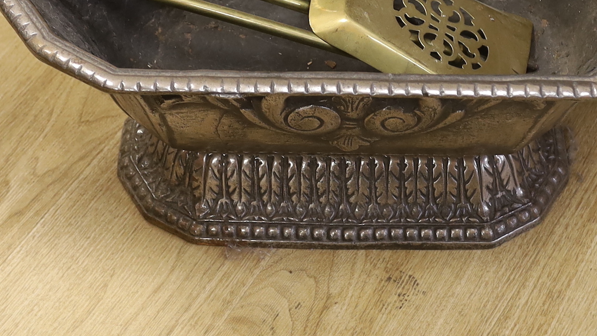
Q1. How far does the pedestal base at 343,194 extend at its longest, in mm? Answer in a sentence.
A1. Measured end to end, the pedestal base at 343,194 is approximately 310 mm.

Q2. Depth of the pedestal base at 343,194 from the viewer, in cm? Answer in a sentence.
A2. In camera coordinates, the pedestal base at 343,194 has a depth of 118.8 cm.

